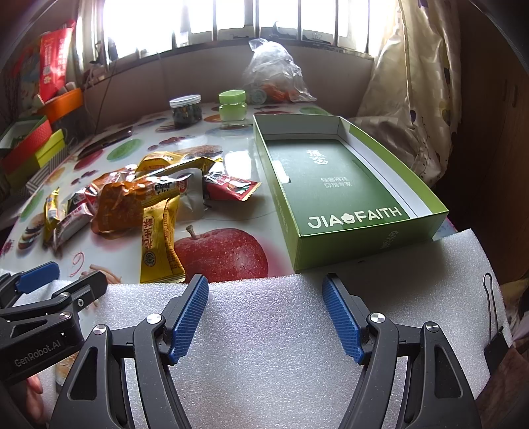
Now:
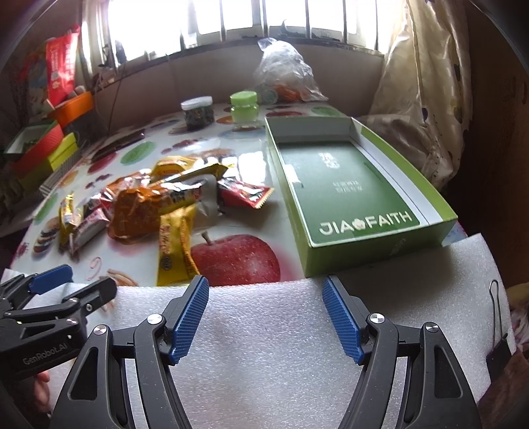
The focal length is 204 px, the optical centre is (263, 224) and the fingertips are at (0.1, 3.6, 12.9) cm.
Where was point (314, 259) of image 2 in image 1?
[304, 253]
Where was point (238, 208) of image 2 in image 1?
[224, 201]
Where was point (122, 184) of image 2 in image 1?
[107, 179]
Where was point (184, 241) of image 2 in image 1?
[167, 235]
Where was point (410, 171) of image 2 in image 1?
[399, 168]
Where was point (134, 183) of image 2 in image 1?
[119, 177]
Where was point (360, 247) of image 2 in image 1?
[350, 241]
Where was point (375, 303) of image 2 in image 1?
[369, 298]
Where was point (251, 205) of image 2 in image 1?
[237, 197]
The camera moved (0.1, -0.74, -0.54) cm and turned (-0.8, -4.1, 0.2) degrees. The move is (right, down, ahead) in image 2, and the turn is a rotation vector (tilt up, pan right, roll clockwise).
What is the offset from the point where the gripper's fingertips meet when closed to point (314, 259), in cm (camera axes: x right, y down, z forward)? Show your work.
Match in image 1: (304, 253)
Lens distortion: small
Corrected for the turn = (304, 253) rotated by (0.8, 4.1, -0.2) degrees = (319, 250)
Disparity in y = 250 - 259 = -9 px, too small to triangulate
Depth by eye ≈ 12.2 cm
Right of the camera ≈ 3.2 cm
Down from the camera ≈ 2.1 cm
Offset = (right, down, depth) - fingertips = (3.2, 2.1, 12.2) - (0.1, 3.6, 12.9) = (3.1, -1.5, -0.7) cm
Between the fingers? maybe
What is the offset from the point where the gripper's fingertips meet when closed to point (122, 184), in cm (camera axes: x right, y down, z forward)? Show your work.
Match in image 1: (107, 179)
Lens distortion: too large to triangulate
Depth by eye ≈ 21.3 cm
Right of the camera ≈ -18.3 cm
Down from the camera ≈ -5.2 cm
Offset = (right, down, depth) - fingertips = (-18.3, -5.2, 21.3) - (0.1, 3.6, 12.9) = (-18.4, -8.8, 8.4) cm
Between the fingers? no
